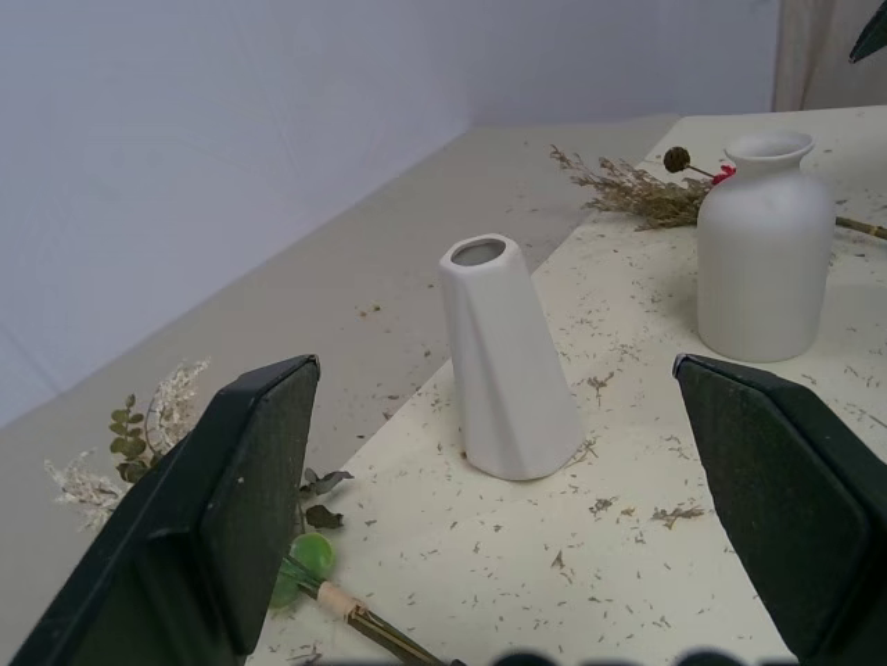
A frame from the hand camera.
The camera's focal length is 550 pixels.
the shorter white vase at <521, 426> real width: 5.5 cm
the shorter white vase at <521, 426> observed depth: 30.1 cm
the shorter white vase at <521, 426> longest dimension: 14.1 cm
